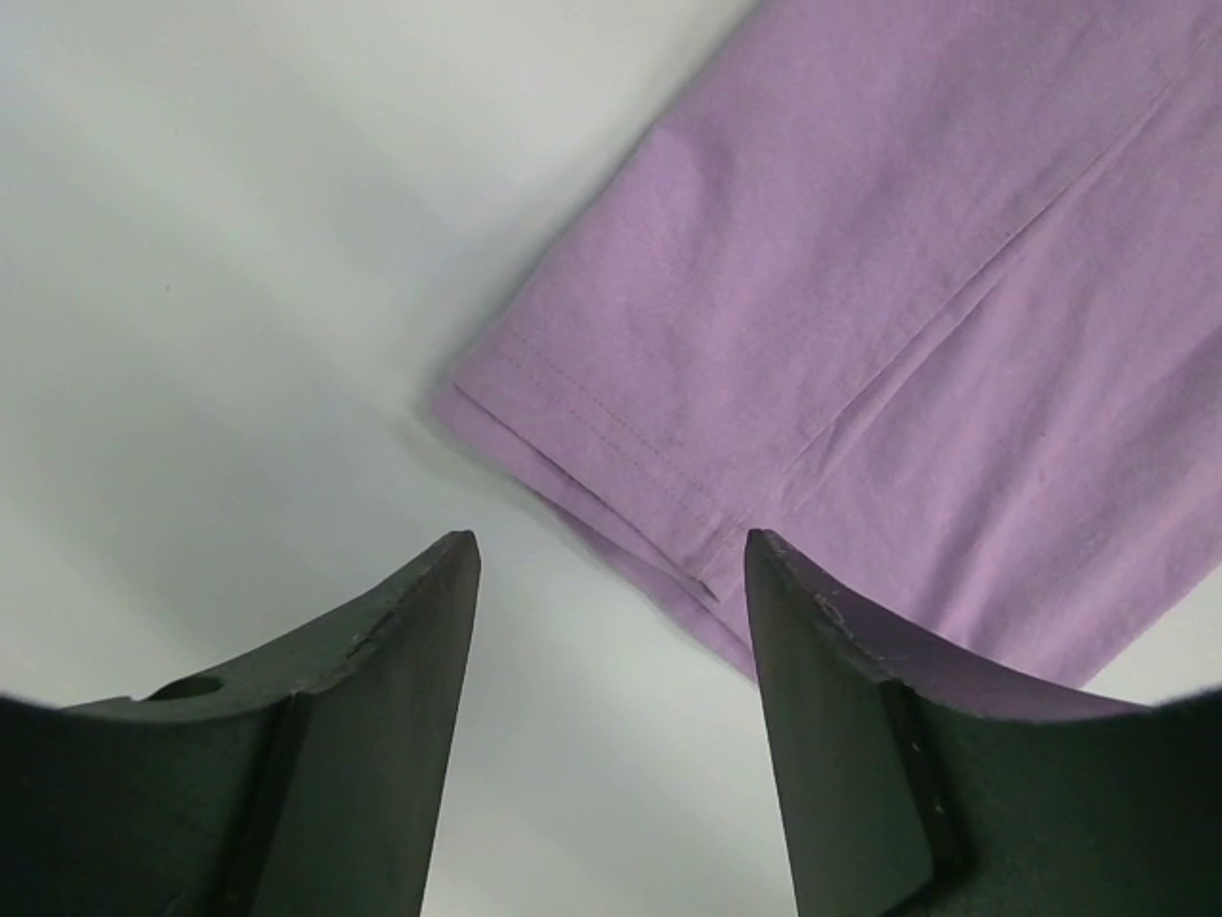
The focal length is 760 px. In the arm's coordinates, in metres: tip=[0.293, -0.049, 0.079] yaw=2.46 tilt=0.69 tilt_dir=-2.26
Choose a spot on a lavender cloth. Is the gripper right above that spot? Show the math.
Lavender cloth: pixel (884, 310)
Going straight down, the gripper lands at: (599, 484)
Offset right in the image: about 0.076 m
Offset up in the image: about 0.046 m
Image right, in the arm's axes = (cos(yaw), sin(yaw)) = (cos(2.46), sin(2.46)) = (-0.777, 0.630)
Image up, in the arm's axes = (-sin(yaw), cos(yaw)) = (-0.630, -0.777)
Move = offset right * image right + offset up * image up = 0.076 * (-0.777, 0.630) + 0.046 * (-0.630, -0.777) = (-0.088, 0.012) m
New position = tip + move = (0.293, -0.049) + (-0.088, 0.012) = (0.205, -0.037) m
Distance to move = sqrt((-0.088)^2 + 0.012^2) = 0.089 m
Lined up (within 0.02 m)? 0.089 >= 0.02, so no
